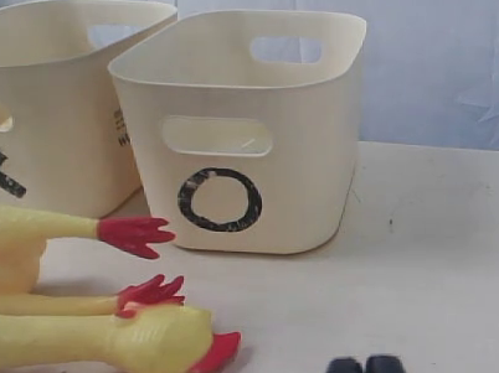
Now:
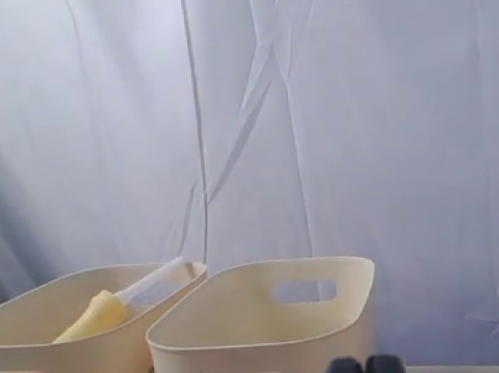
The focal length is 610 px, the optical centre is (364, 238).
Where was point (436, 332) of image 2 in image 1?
[421, 113]
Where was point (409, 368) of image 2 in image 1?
[390, 145]
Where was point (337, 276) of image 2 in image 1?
[323, 35]
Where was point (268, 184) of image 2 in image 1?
out of view
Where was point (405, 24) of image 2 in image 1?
out of view
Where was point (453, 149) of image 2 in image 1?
out of view
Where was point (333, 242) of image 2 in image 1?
[321, 0]
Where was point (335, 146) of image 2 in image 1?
out of view
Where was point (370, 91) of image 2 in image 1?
out of view
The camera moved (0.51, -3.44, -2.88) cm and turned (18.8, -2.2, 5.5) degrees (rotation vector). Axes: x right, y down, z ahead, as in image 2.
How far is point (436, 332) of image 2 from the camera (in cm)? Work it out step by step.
In image 1: (421, 113)
Lens distortion: small
With the camera's turn undone = (421, 113) rotated by (-18.8, 2.2, -5.5) degrees = (441, 309)
Disparity in y = 309 - 332 = -23 px
Pixels from centre = 309 - 238 = 71 px
Depth = (focal length * move down - pixels from centre * move ahead) / disparity = (610 * (-3.44) - 71 * (-2.88)) / (-23) = (-2098.4 - (-204.48)) / (-23) = -1893.92 / (-23) = 82.3 cm
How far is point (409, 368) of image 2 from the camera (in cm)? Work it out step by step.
In image 1: (390, 145)
Lens distortion: small
With the camera's turn undone = (390, 145) rotated by (-18.8, 2.2, -5.5) degrees = (414, 343)
Disparity in y = 343 - 368 = -25 px
Pixels from centre = 343 - 238 = 105 px
Depth = (focal length * move down - pixels from centre * move ahead) / disparity = (610 * (-3.44) - 105 * (-2.88)) / (-25) = (-2098.4 - (-302.4)) / (-25) = -1796 / (-25) = 71.8 cm
